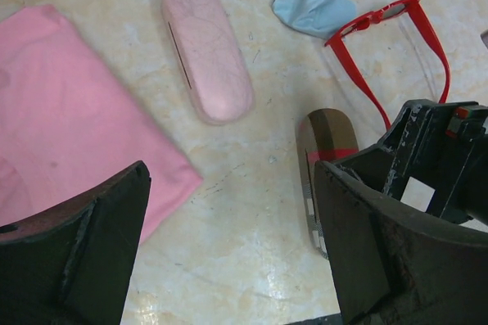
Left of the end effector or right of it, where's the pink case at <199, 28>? left
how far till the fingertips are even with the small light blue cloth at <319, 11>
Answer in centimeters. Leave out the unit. 28.4
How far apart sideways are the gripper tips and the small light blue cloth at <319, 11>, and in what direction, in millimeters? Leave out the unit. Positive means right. +107
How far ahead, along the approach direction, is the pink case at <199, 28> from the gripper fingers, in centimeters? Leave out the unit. 20.0
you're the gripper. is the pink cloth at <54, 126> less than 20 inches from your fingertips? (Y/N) Y
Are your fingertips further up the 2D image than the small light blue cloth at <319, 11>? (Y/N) N
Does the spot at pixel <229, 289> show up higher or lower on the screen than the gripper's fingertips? lower
